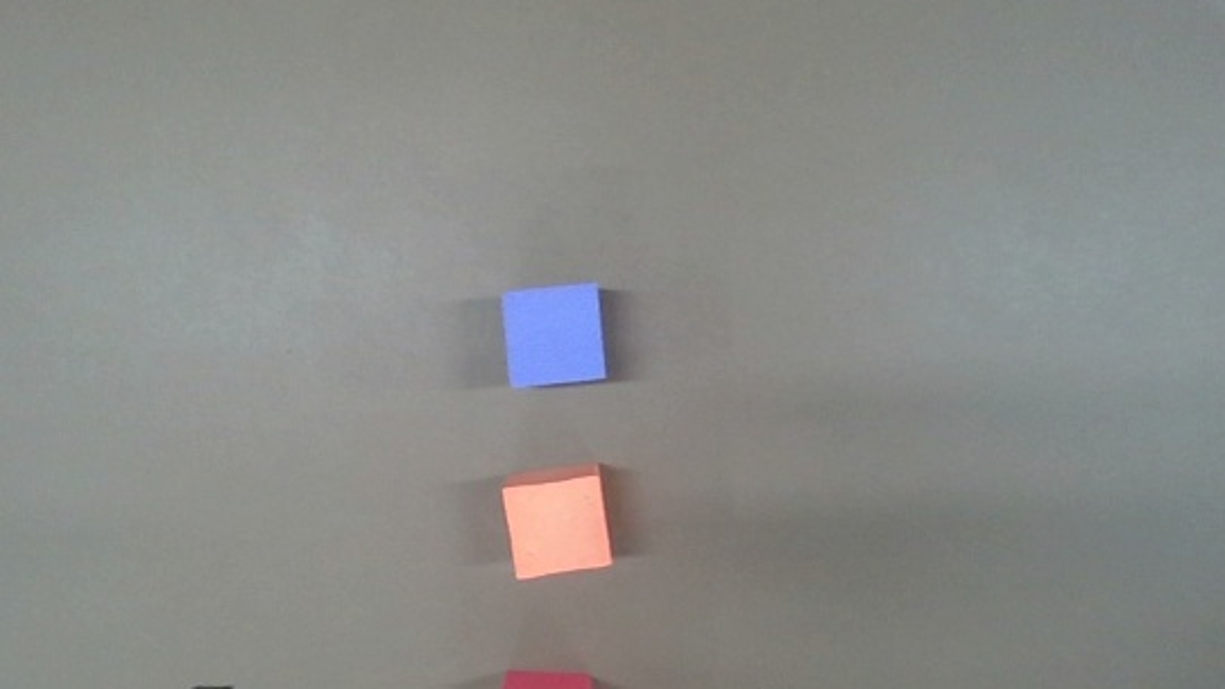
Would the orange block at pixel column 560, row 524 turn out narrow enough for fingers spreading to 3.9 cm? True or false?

False

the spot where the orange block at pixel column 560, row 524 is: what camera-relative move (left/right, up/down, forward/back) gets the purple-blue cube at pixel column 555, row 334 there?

Right 0.3 cm / down 11.8 cm / back 0.8 cm

